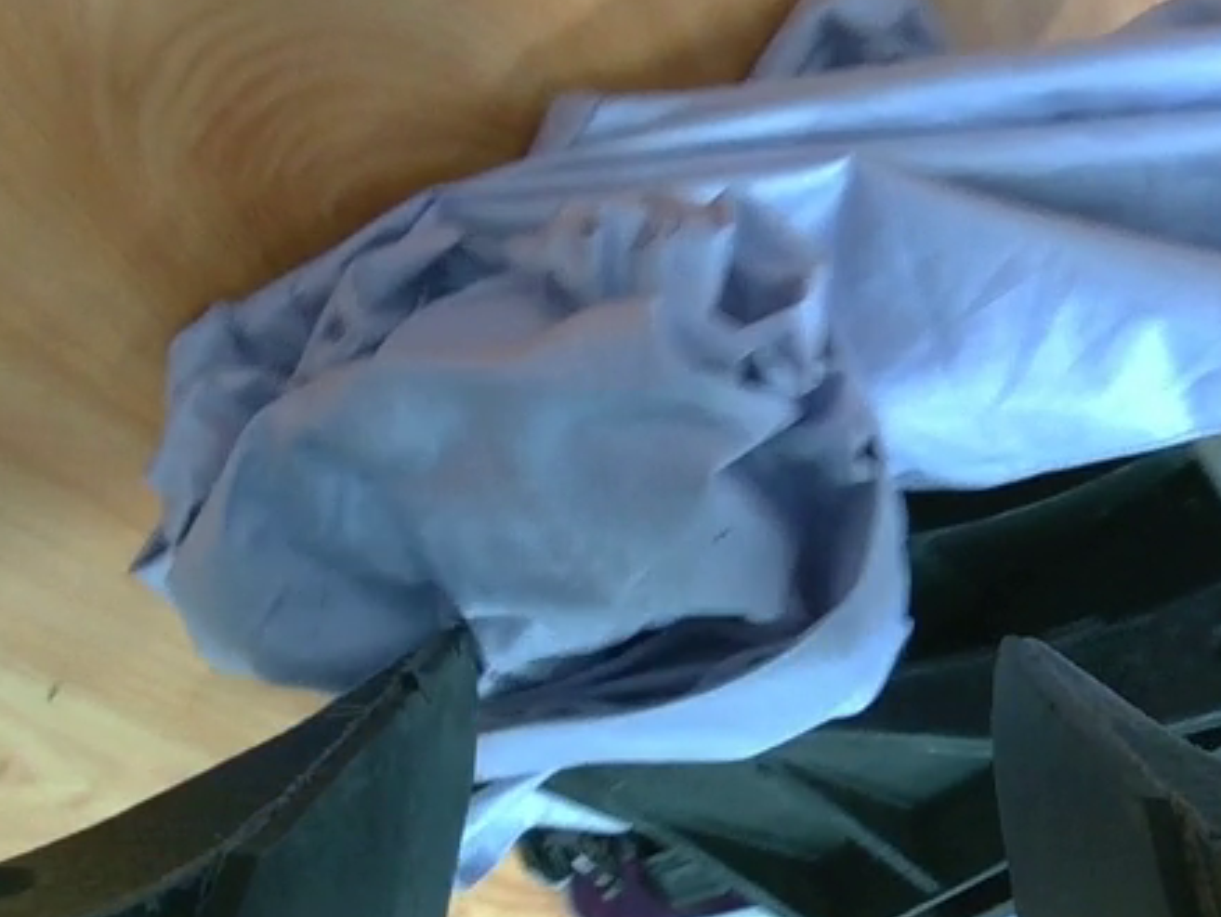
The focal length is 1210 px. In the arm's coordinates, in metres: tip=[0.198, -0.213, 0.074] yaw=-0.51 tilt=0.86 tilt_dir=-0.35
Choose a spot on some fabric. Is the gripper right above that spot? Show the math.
Fabric: at (656, 391)
Going straight down, the gripper lands at: (394, 419)
Gap right in the picture ≈ 0.008 m
Gap up in the picture ≈ 0.027 m
Picture right, in the arm's axes = (cos(yaw), sin(yaw)) = (cos(-0.51), sin(-0.51)) = (0.873, -0.488)
Picture up, in the arm's axes = (-sin(yaw), cos(yaw)) = (0.488, 0.873)
Move = gap right × picture right + gap up × picture up = 0.008 × (0.873, -0.488) + 0.027 × (0.488, 0.873) = (0.020, 0.020) m
New position = tip + move = (0.198, -0.213) + (0.020, 0.020) = (0.218, -0.193) m
Distance to move = √(0.020² + 0.020²) = 0.028 m
Lined up (within 0.02 m)? 0.028 ≥ 0.02, so no
